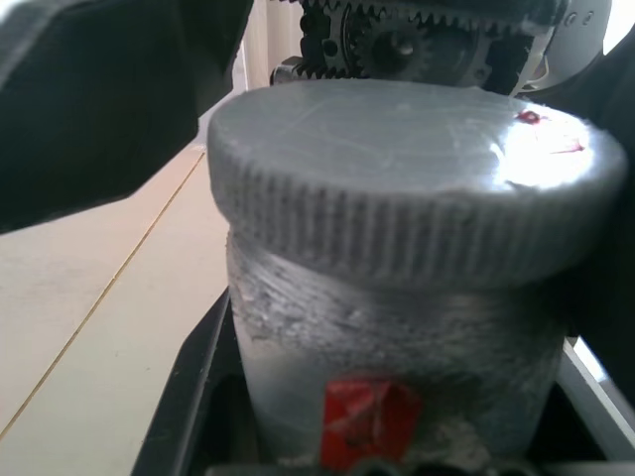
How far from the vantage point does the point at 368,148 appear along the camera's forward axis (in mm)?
54

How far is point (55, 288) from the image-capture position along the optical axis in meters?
0.370

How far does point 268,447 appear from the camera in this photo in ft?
0.206

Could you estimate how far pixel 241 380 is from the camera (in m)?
0.063

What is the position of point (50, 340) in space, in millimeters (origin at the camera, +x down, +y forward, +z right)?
(82, 311, -217)

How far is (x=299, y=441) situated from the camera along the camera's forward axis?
5.9 centimetres

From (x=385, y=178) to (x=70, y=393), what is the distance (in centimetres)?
30.7

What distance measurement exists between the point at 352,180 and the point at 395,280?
0.014 m

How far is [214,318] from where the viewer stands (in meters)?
0.073

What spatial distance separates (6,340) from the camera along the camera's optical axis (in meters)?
0.313

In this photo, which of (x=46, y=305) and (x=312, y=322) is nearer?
(x=312, y=322)

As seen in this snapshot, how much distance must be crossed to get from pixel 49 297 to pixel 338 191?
405 mm

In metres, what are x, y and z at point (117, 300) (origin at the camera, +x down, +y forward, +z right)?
(0.056, 0.353, -0.183)

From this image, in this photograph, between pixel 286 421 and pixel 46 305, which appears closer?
pixel 286 421

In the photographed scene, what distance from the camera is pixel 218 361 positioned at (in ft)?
0.207

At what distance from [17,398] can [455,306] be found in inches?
12.88

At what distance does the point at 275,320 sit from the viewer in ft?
0.186

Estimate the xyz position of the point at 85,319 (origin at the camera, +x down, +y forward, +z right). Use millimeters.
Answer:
(69, 333, -201)

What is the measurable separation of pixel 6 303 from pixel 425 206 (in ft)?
1.412

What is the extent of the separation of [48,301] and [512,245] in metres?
0.411

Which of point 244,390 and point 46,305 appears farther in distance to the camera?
point 46,305
